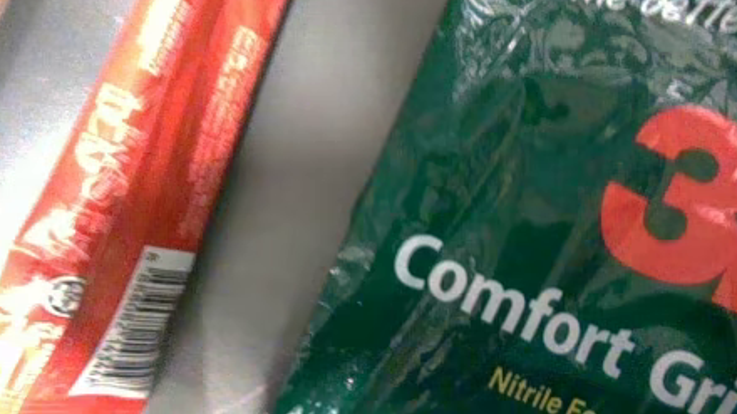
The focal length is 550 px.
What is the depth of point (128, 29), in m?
0.084
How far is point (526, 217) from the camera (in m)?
0.097
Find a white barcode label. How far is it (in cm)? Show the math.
Location: (121, 371)
Endpoints: (108, 395), (183, 252)
Size in the image = sqrt((183 - 108)**2 + (395 - 252)**2) = 161 px
True size ~ 3.2 cm
Depth = focal length * true size / size in the image = 550 * 3.2 / 161 = 10.9 cm
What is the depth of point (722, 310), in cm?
9.7
